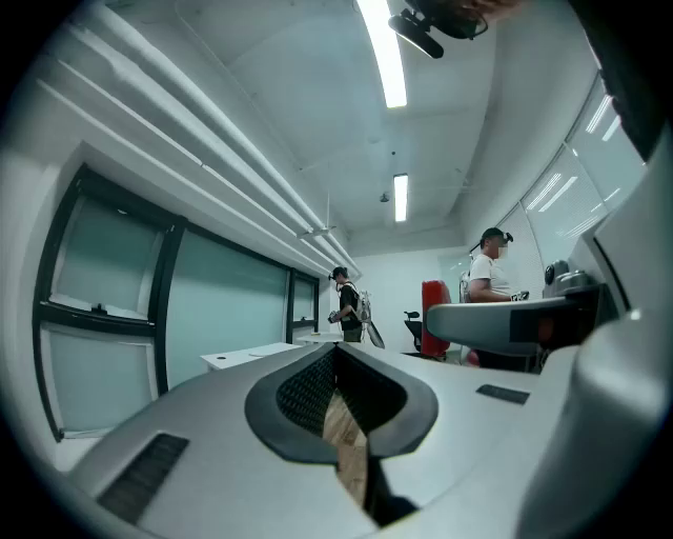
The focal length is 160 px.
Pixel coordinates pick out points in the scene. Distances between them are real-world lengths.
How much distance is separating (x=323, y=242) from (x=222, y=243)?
50.63 inches

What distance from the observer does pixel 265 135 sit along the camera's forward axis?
1.503m

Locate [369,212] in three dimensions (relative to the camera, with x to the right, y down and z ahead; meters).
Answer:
(0.794, -1.329, 3.647)

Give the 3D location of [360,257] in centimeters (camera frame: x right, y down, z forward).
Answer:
(65.5, -28.0, 434.5)

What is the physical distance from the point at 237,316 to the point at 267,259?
2.739ft

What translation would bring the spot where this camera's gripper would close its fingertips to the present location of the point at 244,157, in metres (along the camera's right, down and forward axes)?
(-0.571, -0.729, 0.670)

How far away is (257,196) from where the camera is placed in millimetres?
1144

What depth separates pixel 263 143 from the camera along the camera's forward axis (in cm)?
149.4

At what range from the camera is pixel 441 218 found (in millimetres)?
3871

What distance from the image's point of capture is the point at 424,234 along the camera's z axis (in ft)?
12.882

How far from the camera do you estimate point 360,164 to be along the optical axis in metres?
2.331

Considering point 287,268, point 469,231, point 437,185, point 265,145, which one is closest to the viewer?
point 265,145

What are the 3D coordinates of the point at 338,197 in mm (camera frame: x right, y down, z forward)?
(33, -1437, 3094)

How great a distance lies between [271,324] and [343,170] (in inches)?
105.05

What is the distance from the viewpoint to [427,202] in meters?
3.328

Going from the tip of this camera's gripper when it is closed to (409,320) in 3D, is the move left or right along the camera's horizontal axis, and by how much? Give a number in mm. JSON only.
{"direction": "right", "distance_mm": 1490}

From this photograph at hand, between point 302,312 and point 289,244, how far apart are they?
1.347 m

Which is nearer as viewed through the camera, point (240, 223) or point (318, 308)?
point (240, 223)

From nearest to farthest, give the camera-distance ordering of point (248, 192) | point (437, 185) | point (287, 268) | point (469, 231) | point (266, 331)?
point (248, 192) → point (266, 331) → point (287, 268) → point (437, 185) → point (469, 231)

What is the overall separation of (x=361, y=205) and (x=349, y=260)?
138.6 cm

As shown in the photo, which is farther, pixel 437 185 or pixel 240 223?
pixel 437 185

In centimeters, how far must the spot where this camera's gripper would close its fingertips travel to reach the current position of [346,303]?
196.1

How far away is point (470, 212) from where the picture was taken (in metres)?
3.037

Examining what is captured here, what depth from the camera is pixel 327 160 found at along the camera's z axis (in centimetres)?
209.0

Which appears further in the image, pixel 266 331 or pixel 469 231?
pixel 469 231

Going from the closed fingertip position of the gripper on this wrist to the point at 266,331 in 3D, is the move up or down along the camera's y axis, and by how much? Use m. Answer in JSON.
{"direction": "down", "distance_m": 0.790}

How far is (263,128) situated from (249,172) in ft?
3.634
